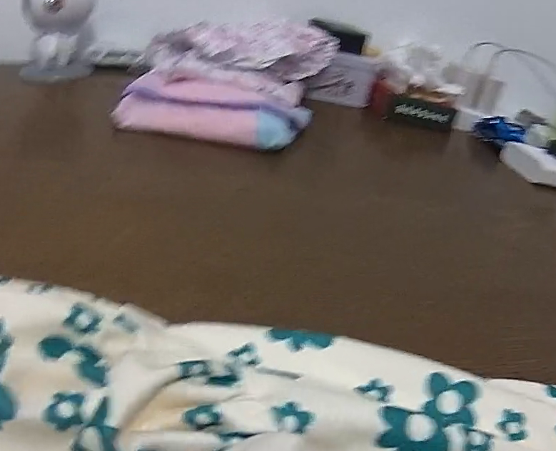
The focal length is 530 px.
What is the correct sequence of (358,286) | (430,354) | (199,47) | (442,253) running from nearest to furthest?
(430,354) → (358,286) → (442,253) → (199,47)

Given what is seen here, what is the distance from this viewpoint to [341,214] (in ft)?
1.23

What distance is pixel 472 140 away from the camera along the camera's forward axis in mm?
667

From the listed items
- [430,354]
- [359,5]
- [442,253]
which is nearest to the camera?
[430,354]

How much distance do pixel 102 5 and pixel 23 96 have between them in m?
0.19

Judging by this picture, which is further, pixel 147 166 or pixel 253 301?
pixel 147 166

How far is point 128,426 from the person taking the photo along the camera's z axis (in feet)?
0.50

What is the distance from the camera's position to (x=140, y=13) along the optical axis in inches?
24.44

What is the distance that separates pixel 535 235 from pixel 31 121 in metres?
0.45

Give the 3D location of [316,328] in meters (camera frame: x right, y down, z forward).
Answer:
(0.019, 0.050, 0.254)

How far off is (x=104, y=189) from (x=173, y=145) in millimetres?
97

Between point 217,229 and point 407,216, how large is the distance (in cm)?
15.7

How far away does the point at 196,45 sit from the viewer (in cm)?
52.8

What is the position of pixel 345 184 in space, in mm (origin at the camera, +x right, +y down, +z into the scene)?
(53, -33, 422)

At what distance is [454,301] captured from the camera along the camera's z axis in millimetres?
306

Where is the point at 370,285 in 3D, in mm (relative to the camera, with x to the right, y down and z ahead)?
(53, 33, 300)

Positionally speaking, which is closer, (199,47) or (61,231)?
(61,231)

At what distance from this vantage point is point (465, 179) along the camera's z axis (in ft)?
1.69

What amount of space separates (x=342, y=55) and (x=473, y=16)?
225 millimetres

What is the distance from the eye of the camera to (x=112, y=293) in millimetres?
244

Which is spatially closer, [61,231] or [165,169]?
[61,231]

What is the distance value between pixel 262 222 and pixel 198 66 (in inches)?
9.22

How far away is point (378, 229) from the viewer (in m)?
0.36
